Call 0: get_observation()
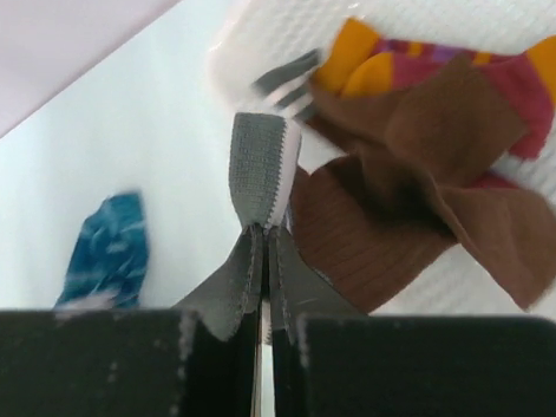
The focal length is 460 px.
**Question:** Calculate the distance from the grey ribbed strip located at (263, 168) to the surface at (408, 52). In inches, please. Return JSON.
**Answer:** {"result_in": 10.8}

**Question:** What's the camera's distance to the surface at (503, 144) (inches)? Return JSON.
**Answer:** {"result_in": 12.9}

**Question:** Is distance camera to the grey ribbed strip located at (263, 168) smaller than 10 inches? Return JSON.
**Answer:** {"result": true}

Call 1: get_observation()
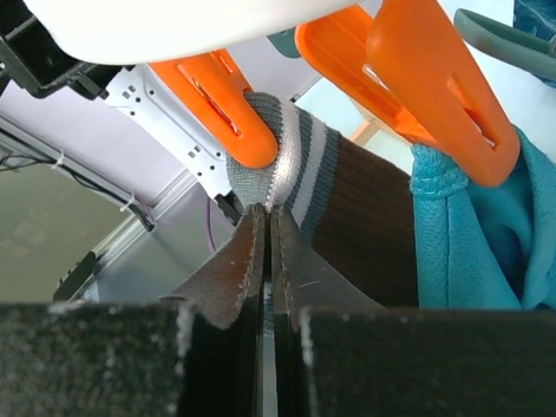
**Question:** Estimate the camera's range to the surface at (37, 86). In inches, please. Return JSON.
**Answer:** {"result_in": 7.5}

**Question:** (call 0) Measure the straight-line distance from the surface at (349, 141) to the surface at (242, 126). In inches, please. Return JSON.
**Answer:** {"result_in": 9.4}

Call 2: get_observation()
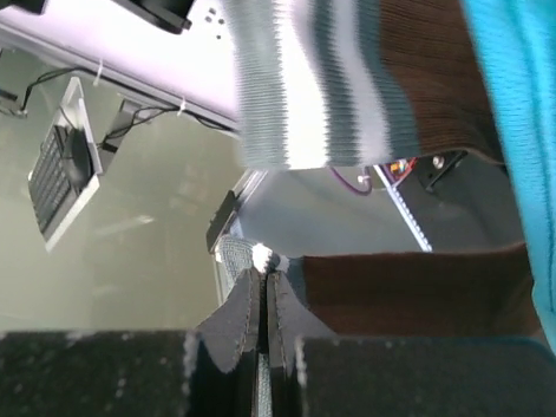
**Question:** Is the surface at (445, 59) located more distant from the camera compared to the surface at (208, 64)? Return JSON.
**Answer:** {"result": false}

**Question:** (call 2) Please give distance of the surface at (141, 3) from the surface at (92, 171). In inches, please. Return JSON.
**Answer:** {"result_in": 10.6}

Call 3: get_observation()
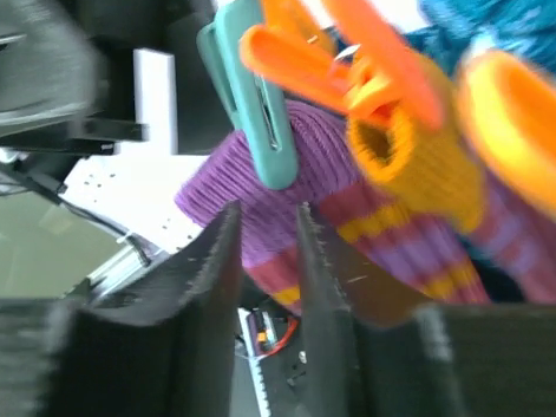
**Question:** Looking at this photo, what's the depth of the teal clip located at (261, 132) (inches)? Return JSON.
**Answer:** {"result_in": 6.0}

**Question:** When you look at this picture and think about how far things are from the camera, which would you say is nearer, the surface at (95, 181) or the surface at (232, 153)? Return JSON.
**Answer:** {"result": "surface at (232, 153)"}

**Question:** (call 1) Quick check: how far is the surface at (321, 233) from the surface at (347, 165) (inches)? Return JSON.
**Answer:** {"result_in": 0.9}

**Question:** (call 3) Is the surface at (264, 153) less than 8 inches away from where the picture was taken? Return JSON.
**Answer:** {"result": true}

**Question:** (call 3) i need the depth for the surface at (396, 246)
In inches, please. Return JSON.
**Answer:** {"result_in": 6.2}

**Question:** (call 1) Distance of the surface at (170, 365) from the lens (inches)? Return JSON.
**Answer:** {"result_in": 1.3}

